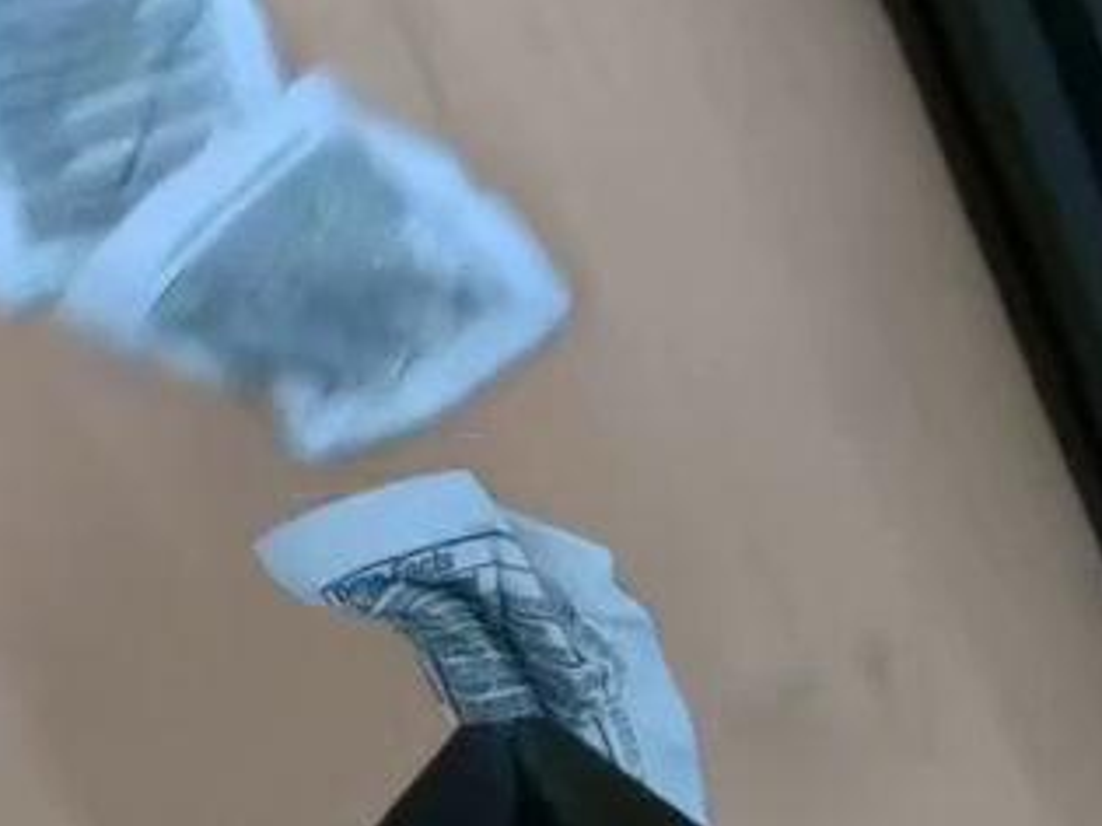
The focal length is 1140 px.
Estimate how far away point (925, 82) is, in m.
0.160
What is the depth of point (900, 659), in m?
0.173
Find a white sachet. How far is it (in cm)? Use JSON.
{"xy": [320, 271], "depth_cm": 15.2}
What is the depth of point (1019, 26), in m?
0.149
